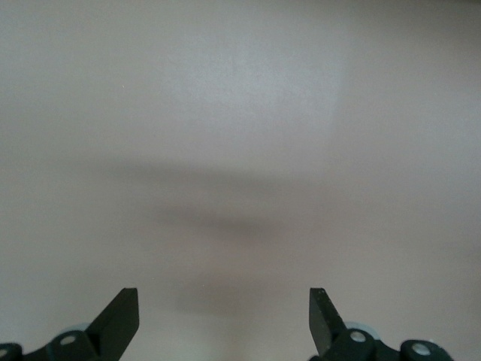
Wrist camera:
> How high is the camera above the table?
53.7 cm
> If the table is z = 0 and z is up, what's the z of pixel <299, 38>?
0.0 cm
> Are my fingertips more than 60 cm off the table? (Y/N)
N
